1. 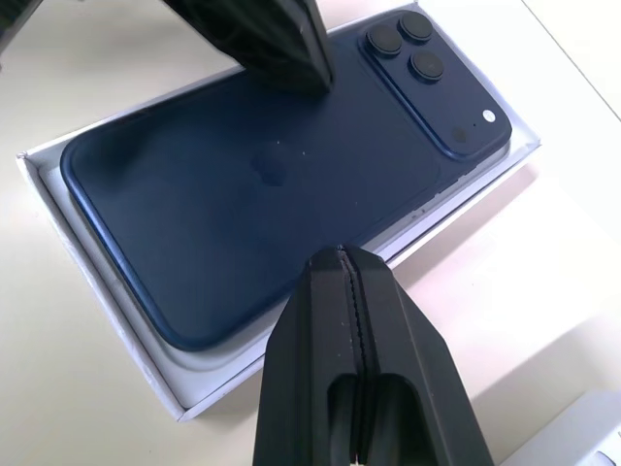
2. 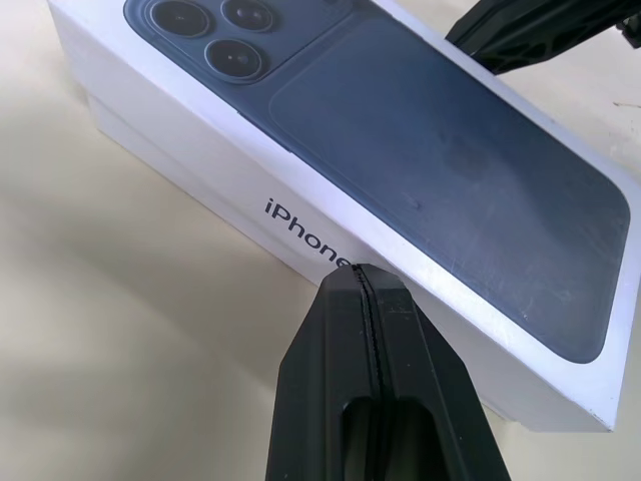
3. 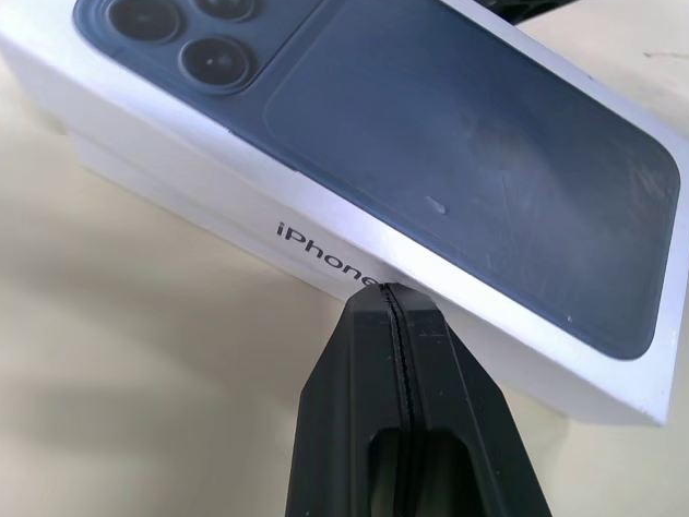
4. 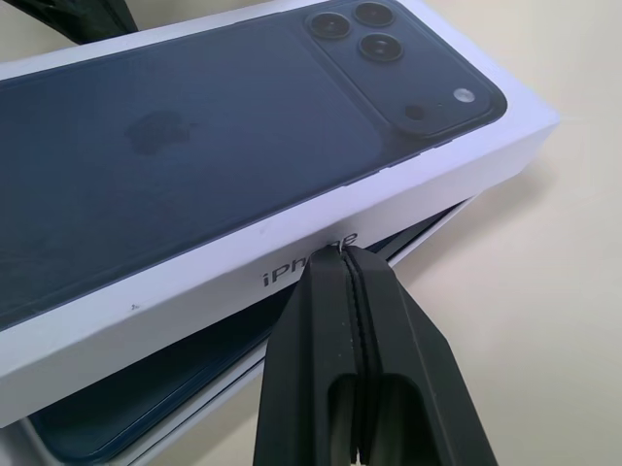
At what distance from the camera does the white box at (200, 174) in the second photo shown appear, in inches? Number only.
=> 4.3
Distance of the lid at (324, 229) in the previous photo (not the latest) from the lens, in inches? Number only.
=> 3.4
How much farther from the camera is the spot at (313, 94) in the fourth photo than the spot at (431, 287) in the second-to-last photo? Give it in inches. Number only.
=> 1.0
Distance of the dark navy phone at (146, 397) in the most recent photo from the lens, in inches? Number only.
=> 4.1
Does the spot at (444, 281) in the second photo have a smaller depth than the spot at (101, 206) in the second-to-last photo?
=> Yes.
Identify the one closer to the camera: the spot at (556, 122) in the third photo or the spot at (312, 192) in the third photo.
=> spot at (312, 192) in the third photo
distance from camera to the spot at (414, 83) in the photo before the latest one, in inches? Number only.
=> 4.1
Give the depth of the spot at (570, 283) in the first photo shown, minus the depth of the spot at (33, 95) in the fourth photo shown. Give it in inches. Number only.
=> 2.4
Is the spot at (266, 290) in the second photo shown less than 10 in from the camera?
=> Yes.
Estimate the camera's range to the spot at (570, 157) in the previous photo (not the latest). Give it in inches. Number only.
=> 4.2
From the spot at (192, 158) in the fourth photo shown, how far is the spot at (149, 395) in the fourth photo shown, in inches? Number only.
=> 2.6
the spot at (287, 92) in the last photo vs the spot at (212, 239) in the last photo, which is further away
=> spot at (287, 92) in the last photo
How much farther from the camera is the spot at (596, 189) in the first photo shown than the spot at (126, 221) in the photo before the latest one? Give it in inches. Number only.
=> 3.0
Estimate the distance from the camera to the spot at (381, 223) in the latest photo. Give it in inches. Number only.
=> 4.1
